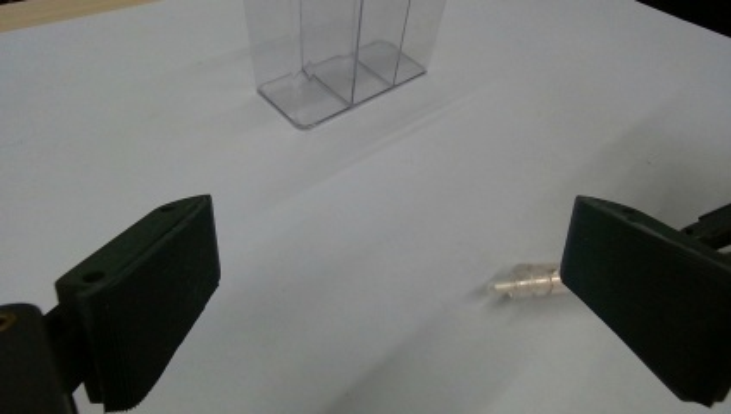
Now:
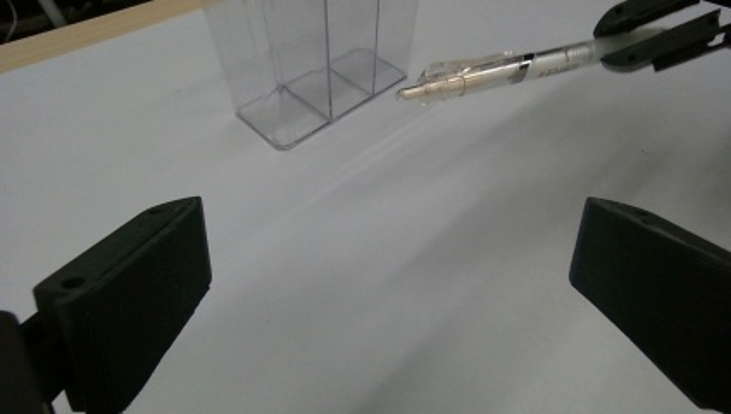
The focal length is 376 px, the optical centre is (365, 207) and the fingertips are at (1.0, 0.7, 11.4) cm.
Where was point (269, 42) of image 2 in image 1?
[301, 23]
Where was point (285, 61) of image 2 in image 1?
[312, 44]
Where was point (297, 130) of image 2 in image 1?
[318, 111]
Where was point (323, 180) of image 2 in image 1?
[341, 162]
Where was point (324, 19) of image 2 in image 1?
[359, 5]
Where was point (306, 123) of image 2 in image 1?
[326, 106]
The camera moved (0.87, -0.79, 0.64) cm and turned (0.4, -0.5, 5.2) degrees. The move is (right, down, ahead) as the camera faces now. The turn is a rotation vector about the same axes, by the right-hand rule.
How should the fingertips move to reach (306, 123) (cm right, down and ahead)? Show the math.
In image 1: (326, 106)
Lens distortion: small
Corrected for the turn = (326, 106) rotated by (-0.4, 0.5, -5.2) degrees = (321, 113)
Parallax in x = 321 - 306 = 15 px
Pixels from centre = 321 - 365 = -44 px
Depth = (focal length * move right - pixels from centre * move ahead) / parallax = (376 * 0.87 - (-44) * 0.64) / 15 = (327.12 - (-28.16)) / 15 = 355.28 / 15 = 23.7 cm
Right of the camera = (x - centre x) * depth / focal length = (306 - 365) * 23.7 / 376 = -3.7 cm
Down from the camera = (y - centre y) * depth / focal length = (123 - 207) * 23.7 / 376 = -5.3 cm
Offset = (right, down, depth) - fingertips = (-3.7, -5.3, 23.7) - (1.0, 0.7, 11.4) = (-4.7, -6.0, 12.3) cm
Would the fingertips close on that exact spot? no
